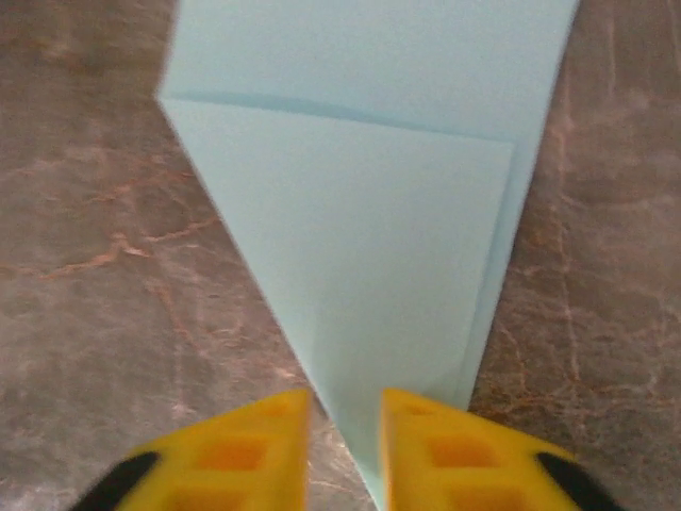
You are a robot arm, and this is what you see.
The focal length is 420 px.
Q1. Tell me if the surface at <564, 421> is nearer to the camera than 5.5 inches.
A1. yes

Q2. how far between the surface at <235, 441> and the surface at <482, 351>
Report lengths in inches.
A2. approximately 2.1 inches

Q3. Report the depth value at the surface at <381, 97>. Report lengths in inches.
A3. approximately 3.7 inches

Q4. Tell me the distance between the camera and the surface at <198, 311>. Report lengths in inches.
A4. approximately 4.6 inches

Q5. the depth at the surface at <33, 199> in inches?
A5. approximately 5.6 inches

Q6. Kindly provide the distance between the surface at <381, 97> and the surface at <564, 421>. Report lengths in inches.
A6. approximately 3.1 inches

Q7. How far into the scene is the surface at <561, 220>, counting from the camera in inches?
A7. approximately 3.2 inches

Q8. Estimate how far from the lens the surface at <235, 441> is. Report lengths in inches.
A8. approximately 2.8 inches

